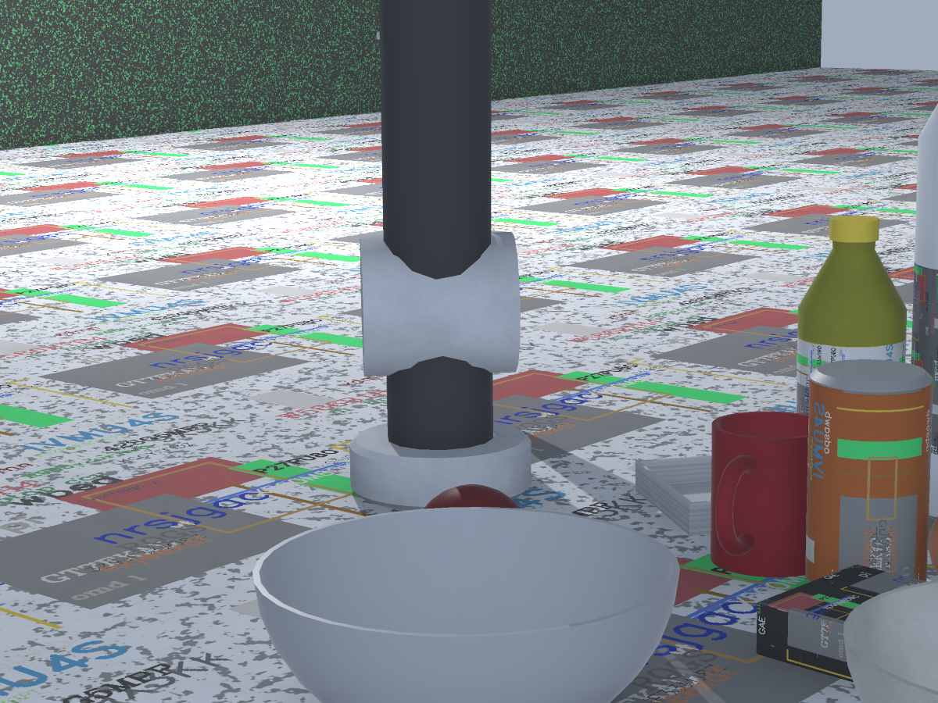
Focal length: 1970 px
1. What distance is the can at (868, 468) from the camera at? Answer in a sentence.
The depth is 105.1 centimetres.
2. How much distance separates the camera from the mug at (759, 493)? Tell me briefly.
About 110.4 centimetres.
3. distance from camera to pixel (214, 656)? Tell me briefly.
Roughly 99.8 centimetres.
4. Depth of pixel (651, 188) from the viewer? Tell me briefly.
Roughly 297.3 centimetres from the viewpoint.
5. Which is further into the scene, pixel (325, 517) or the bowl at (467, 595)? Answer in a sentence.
Pixel (325, 517) is further away.
